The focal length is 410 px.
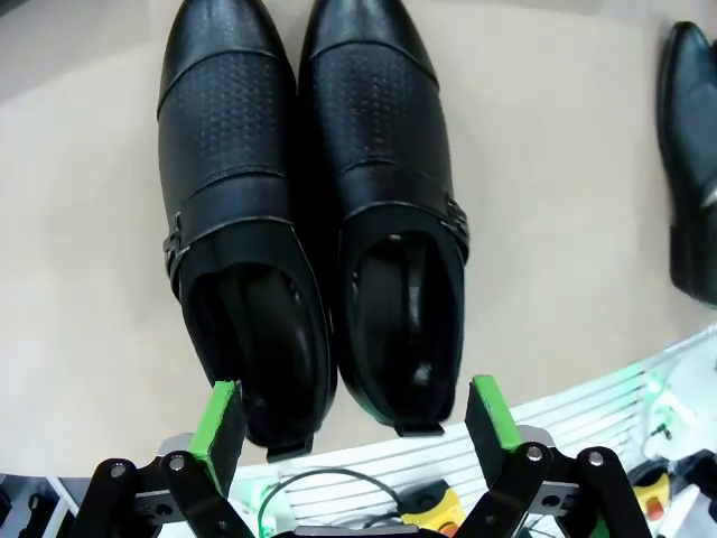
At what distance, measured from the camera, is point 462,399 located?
0.314 m

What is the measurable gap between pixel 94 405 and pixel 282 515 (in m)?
0.318

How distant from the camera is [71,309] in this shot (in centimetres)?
24.1

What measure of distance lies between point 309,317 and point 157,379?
16.8 cm

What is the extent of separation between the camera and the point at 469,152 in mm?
262

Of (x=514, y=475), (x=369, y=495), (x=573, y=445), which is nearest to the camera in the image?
(x=514, y=475)

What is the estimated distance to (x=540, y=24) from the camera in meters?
0.245

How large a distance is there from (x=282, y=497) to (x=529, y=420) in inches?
13.79

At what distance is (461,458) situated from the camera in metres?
0.510

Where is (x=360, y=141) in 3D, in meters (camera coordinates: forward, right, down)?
(0.180, 0.001, -0.061)

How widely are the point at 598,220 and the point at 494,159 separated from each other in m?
0.113

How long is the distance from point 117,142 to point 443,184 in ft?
0.665

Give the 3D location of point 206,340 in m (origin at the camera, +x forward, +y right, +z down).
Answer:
(0.170, -0.067, 0.029)

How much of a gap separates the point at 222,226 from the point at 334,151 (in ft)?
0.206

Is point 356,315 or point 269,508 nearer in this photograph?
point 356,315

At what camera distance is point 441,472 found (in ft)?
1.677

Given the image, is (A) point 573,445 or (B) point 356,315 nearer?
(B) point 356,315

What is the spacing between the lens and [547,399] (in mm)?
508

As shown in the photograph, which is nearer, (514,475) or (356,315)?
(514,475)

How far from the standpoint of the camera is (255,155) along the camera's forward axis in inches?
6.68

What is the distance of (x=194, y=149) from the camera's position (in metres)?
0.175

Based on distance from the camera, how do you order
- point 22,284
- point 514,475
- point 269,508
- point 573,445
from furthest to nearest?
point 573,445 > point 269,508 > point 22,284 > point 514,475

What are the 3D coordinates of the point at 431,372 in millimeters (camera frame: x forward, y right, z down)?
(193, 36, 48)
